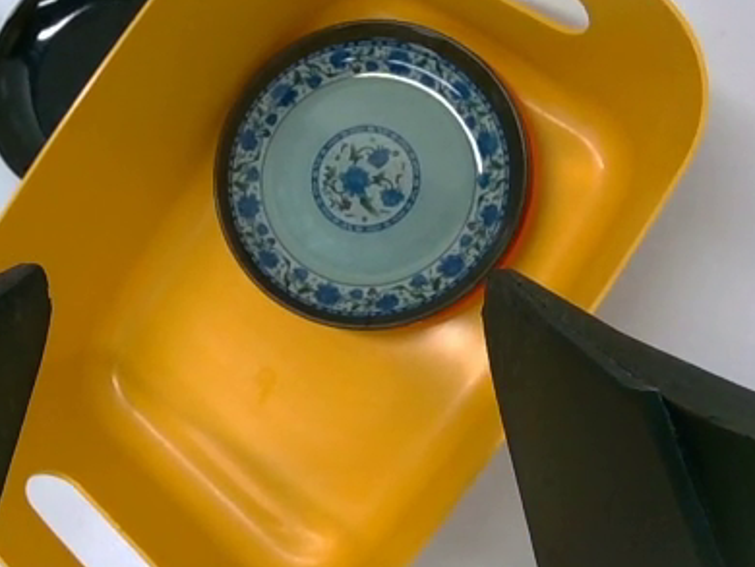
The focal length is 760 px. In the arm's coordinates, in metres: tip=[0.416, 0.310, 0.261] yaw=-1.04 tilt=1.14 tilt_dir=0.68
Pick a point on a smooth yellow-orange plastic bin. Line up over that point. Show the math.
Smooth yellow-orange plastic bin: pixel (277, 453)
Where the gripper would land: (441, 340)
Offset right in the picture ≈ -0.083 m
Offset up in the picture ≈ -0.054 m
Picture right, in the arm's axes = (cos(yaw), sin(yaw)) = (cos(-1.04), sin(-1.04)) = (0.506, -0.862)
Picture up, in the arm's axes = (-sin(yaw), cos(yaw)) = (0.862, 0.506)
Move = offset right × picture right + offset up × picture up = -0.083 × (0.506, -0.862) + (-0.054) × (0.862, 0.506) = (-0.089, 0.044) m
Target = tip + move = (0.416, 0.310) + (-0.089, 0.044) = (0.327, 0.354) m
Distance to move = √((-0.089)² + 0.044²) = 0.099 m
Lined up already (within 0.02 m)? 0.099 ≥ 0.02, so no
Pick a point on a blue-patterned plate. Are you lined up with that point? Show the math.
Blue-patterned plate: pixel (372, 173)
Where the gripper would land: (441, 340)
Offset right in the picture ≈ -0.026 m
Offset up in the picture ≈ 0.079 m
Picture right, in the arm's axes = (cos(yaw), sin(yaw)) = (cos(-1.04), sin(-1.04)) = (0.506, -0.862)
Picture up, in the arm's axes = (-sin(yaw), cos(yaw)) = (0.862, 0.506)
Move = offset right × picture right + offset up × picture up = -0.026 × (0.506, -0.862) + 0.079 × (0.862, 0.506) = (0.055, 0.062) m
Target = tip + move = (0.416, 0.310) + (0.055, 0.062) = (0.471, 0.372) m
Distance to move = √(0.055² + 0.062²) = 0.083 m
Lined up (within 0.02 m)? 0.083 ≥ 0.02, so no
